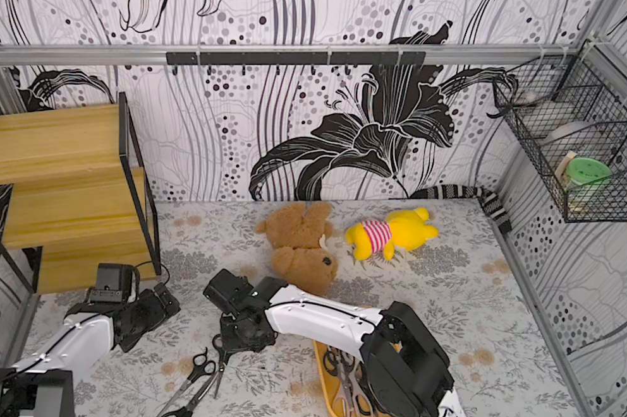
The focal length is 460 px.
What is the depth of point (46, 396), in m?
0.458
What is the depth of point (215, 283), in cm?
78.6
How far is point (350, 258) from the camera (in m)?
1.115
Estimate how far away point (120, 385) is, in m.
0.921
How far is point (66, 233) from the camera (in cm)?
96.4
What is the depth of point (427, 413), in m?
0.575
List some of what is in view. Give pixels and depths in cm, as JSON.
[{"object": "wooden shelf black frame", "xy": [79, 214], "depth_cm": 98.8}, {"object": "yellow plush toy", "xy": [365, 239], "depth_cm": 107.3}]
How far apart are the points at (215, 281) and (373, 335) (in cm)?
31.0
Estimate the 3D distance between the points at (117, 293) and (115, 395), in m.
0.288
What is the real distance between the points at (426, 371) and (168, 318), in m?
0.456
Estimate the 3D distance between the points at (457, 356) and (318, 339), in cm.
45.7
